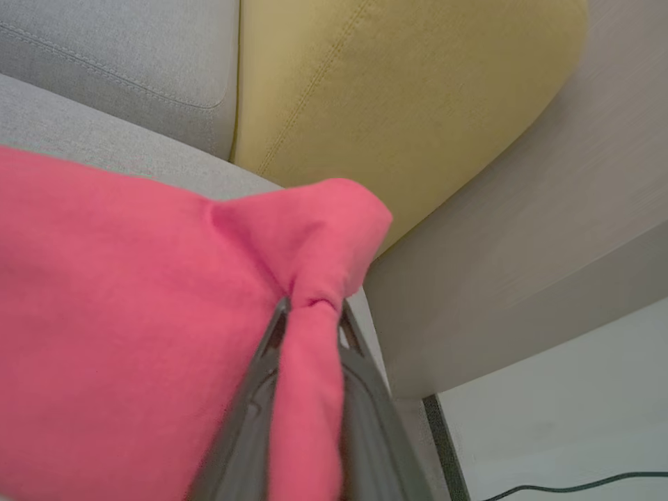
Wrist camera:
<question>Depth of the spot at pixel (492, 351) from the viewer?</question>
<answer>23 in, roughly.</answer>
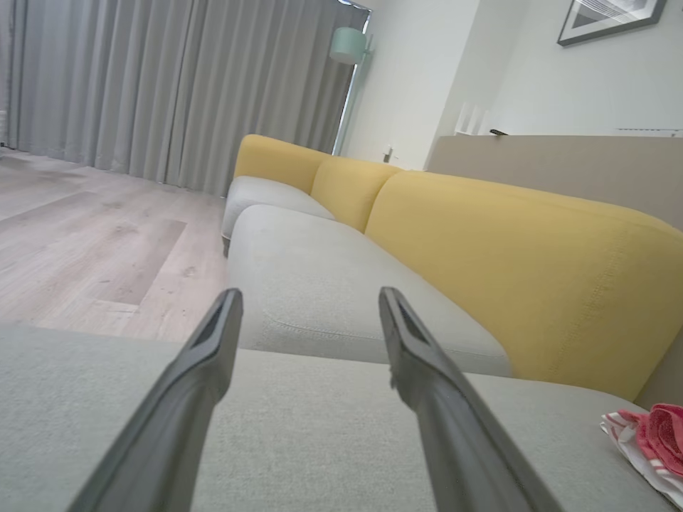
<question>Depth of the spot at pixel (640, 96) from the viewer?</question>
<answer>49 in, roughly.</answer>
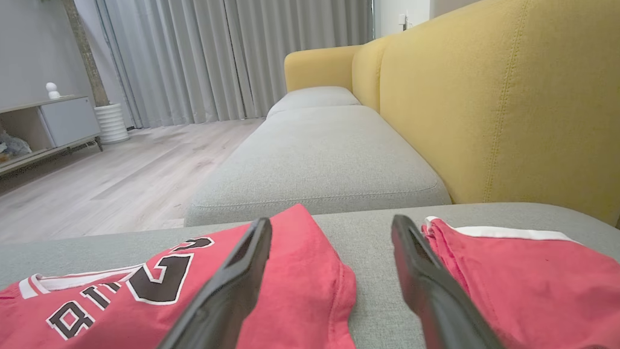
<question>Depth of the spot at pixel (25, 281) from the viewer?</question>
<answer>12 in, roughly.</answer>
